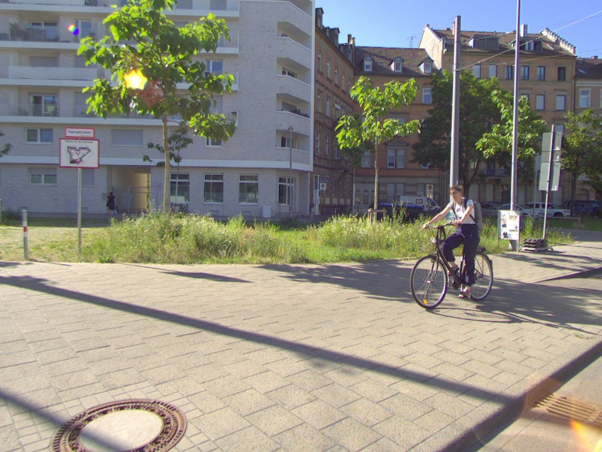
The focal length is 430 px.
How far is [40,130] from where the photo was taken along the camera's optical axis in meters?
33.4

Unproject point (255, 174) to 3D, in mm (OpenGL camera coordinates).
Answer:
(-3711, 4006, -34647)

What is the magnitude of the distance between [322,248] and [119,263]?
5.42m

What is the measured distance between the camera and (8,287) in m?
5.96

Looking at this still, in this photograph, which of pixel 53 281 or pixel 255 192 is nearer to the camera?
pixel 53 281

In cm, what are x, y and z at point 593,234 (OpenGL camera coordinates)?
(1414, -39, -2101)

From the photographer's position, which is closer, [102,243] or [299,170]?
[102,243]

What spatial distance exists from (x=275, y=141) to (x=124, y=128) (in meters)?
11.8

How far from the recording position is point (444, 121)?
3197cm

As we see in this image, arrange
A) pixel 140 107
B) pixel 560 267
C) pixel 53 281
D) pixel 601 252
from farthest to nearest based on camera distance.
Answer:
pixel 601 252 → pixel 560 267 → pixel 140 107 → pixel 53 281

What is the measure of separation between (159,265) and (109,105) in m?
4.77

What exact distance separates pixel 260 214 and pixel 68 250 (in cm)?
2501

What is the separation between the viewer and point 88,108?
10.7 meters

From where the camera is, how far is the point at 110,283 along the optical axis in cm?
649

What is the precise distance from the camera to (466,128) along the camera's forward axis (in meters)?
33.8

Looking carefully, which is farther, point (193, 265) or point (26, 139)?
point (26, 139)

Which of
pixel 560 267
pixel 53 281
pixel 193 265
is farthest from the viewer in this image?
pixel 560 267

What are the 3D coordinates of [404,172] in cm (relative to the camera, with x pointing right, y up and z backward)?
(1190, 596, -4984)

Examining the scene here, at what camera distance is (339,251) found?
10539mm

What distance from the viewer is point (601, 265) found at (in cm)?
1116

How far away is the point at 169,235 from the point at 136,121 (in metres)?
25.0

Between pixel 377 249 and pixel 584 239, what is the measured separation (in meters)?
11.7

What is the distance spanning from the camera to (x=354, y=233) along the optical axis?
1243 centimetres
